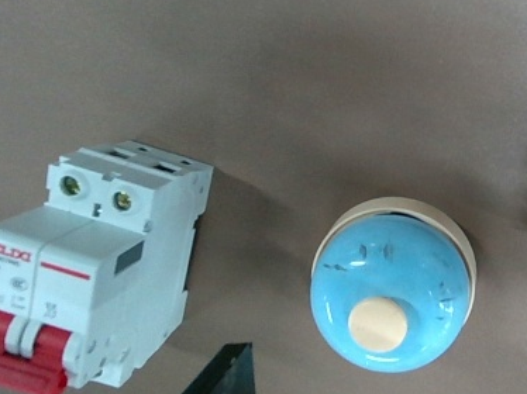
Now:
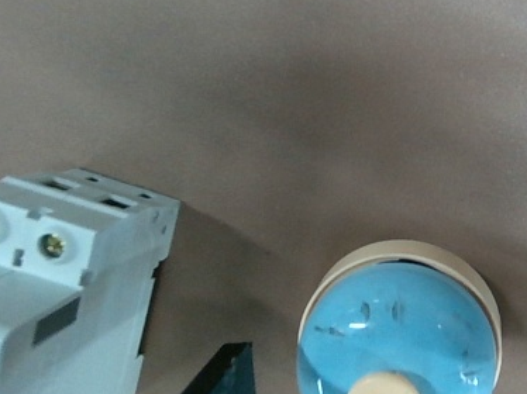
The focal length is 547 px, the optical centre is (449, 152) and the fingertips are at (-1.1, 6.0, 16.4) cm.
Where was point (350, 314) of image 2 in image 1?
[351, 254]
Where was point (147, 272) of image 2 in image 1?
[189, 223]
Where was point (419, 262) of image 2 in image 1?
[407, 214]
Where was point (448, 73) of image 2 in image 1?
[432, 57]
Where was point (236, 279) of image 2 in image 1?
[260, 229]
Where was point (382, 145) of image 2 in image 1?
[378, 118]
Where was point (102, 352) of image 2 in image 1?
[159, 285]
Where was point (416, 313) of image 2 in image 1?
[403, 254]
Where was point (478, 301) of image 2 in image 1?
[454, 245]
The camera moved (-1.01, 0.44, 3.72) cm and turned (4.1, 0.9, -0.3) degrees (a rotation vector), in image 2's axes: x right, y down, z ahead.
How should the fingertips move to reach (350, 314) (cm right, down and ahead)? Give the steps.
Same point in image 1: (351, 254)
Lens distortion: small
With the camera's turn undone = (351, 254) rotated by (-4.1, -0.9, 0.3) degrees = (340, 295)
Disparity in y = 295 - 314 = -19 px
Pixels from centre = 295 - 152 = 143 px
Depth = (focal length × move down - pixels from centre × move ahead) / disparity = (547 × 0.44 - 143 × 3.72) / (-19) = (240.68 - 531.96) / (-19) = -291.28 / (-19) = 15.3 cm
Right of the camera = (x - centre x) × depth / focal length = (350 - 449) × 15.3 / 547 = -2.8 cm
Down from the camera = (y - centre y) × depth / focal length = (314 - 152) × 15.3 / 547 = 4.5 cm
Offset = (right, down, depth) - fingertips = (-2.8, 4.5, 15.3) - (-1.1, 6.0, 16.4) = (-1.7, -1.5, -1.1) cm
Would the fingertips close on that exact spot? maybe
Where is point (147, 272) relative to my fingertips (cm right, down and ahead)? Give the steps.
Same point in image 1: (189, 223)
Lens distortion: small
With the camera's turn undone = (189, 223) rotated by (-4.1, -0.9, 0.3) degrees = (175, 263)
Disparity in x = 175 - 147 = 28 px
Pixels from centre = 175 - 449 = -274 px
Depth = (focal length × move right - pixels from centre × move ahead) / disparity = (547 × (-1.01) - (-274) × 3.72) / 28 = (-552.47 - (-1019.28)) / 28 = 466.81 / 28 = 16.7 cm
Right of the camera = (x - centre x) × depth / focal length = (147 - 449) × 16.7 / 547 = -9.2 cm
Down from the camera = (y - centre y) × depth / focal length = (272 - 152) × 16.7 / 547 = 3.7 cm
Offset = (right, down, depth) - fingertips = (-9.2, 3.7, 16.7) - (-1.1, 6.0, 16.4) = (-8.1, -2.3, 0.3) cm
Would the fingertips close on that exact spot? no
